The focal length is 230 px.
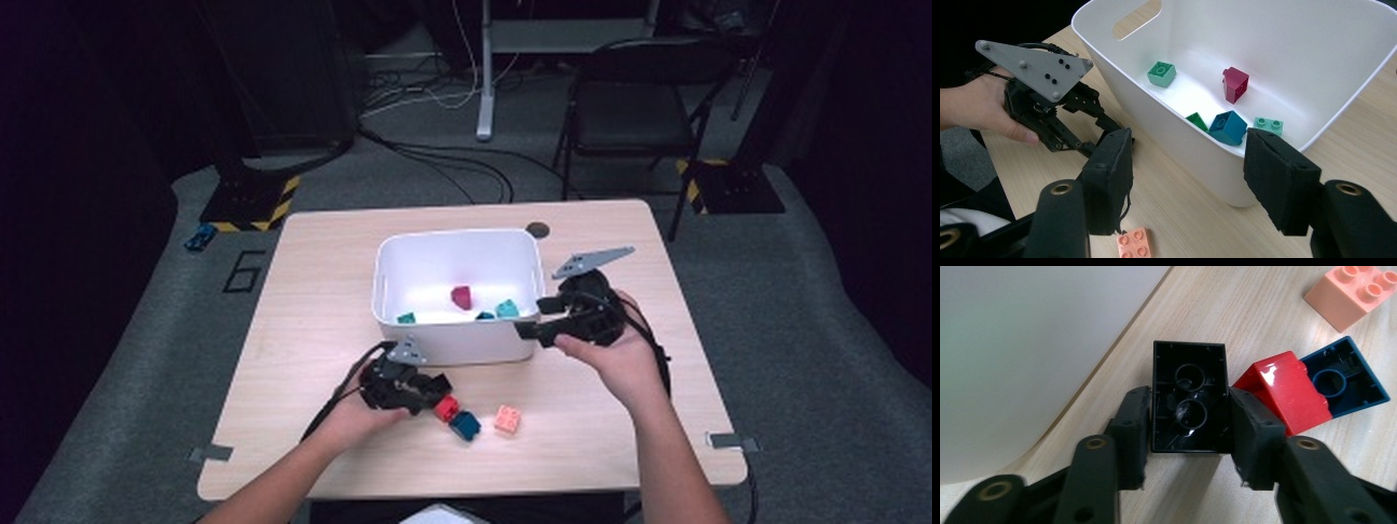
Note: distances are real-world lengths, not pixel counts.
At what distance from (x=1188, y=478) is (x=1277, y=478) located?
4.6 centimetres

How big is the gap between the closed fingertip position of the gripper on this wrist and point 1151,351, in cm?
3.8

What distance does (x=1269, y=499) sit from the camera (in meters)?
0.107

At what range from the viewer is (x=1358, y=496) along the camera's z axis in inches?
1.76

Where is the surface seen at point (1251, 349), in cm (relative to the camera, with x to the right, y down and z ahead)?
(4.7, -2.6, 13.2)

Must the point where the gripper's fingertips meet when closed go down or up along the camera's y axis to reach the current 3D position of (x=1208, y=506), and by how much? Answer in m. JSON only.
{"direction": "down", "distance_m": 0.042}

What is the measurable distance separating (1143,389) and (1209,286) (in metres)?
0.089

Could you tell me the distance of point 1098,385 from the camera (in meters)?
0.118

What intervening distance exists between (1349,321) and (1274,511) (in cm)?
11.4

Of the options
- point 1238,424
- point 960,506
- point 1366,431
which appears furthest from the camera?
point 1366,431

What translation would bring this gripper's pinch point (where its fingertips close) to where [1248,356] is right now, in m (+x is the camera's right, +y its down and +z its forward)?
(0.035, -0.029, 0.017)

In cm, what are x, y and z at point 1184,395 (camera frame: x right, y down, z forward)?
(0.6, 0.0, 9.2)

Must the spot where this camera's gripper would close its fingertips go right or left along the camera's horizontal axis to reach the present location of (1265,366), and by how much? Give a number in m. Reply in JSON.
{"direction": "right", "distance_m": 0.029}

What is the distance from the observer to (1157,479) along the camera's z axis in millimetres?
105

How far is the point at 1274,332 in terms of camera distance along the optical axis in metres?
0.138

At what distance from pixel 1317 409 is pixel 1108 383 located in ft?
0.304

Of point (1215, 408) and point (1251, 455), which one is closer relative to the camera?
point (1251, 455)

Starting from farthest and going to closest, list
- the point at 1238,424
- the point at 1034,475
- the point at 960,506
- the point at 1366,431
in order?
the point at 1366,431, the point at 1034,475, the point at 1238,424, the point at 960,506

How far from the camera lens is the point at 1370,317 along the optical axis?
0.147m

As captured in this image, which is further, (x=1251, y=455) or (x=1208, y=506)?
(x=1208, y=506)

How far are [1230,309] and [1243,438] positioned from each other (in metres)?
0.093

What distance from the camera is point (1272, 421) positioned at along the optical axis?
6.7 centimetres

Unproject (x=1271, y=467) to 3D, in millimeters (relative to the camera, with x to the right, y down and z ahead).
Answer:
(30, 21, 68)

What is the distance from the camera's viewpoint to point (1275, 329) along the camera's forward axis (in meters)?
0.138

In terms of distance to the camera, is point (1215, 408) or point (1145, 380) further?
point (1145, 380)

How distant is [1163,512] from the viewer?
0.101m

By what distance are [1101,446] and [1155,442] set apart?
2.6 centimetres
